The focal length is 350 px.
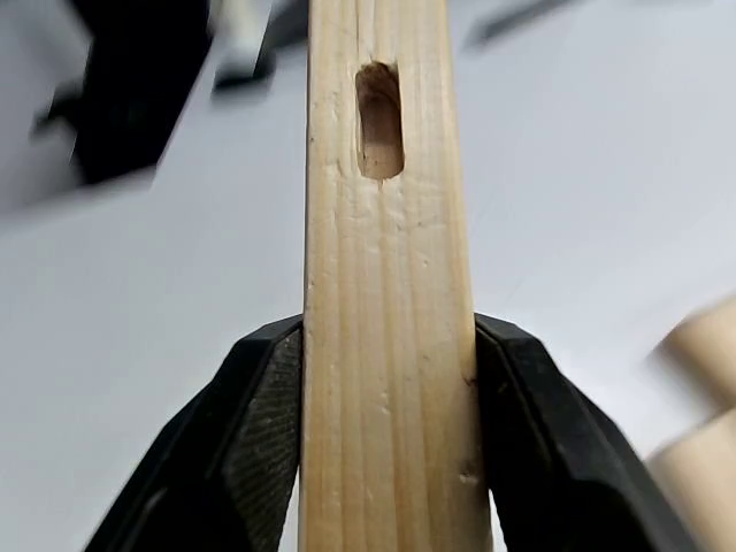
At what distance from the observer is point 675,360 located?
0.211 meters

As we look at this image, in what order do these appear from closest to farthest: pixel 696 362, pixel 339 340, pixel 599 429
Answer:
pixel 599 429 → pixel 339 340 → pixel 696 362

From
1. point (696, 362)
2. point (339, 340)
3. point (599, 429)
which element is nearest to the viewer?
point (599, 429)

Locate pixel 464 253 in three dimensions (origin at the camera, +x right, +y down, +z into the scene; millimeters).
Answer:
(20, -11, 83)

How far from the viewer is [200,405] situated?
0.199 ft

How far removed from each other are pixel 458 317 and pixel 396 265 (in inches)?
0.74

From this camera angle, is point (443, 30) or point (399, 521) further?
point (443, 30)

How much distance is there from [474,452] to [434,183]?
6.3 centimetres

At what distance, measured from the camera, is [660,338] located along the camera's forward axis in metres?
0.221

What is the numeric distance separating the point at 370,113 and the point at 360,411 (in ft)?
0.266

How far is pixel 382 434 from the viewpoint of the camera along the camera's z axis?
0.076 metres

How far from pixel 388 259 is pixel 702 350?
0.776ft

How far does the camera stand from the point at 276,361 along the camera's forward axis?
0.071 metres

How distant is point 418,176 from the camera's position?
0.284ft

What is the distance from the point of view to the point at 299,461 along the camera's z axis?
7.8 cm

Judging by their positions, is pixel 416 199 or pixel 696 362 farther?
pixel 696 362

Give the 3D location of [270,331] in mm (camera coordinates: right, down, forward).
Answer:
(-25, 8, 80)

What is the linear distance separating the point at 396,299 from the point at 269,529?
5.1cm

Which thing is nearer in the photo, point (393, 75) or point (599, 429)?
point (599, 429)

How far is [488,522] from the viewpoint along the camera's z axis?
0.070 metres

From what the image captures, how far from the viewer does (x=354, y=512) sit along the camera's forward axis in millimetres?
73

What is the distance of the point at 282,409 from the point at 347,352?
0.060 feet

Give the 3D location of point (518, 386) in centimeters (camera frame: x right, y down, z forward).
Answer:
(2.4, 1.6, 6.1)
